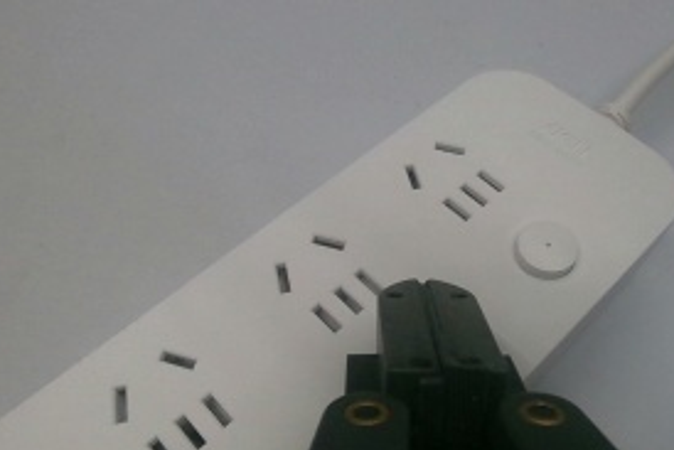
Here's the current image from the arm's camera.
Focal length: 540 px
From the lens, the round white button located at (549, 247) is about 0.12 m away.
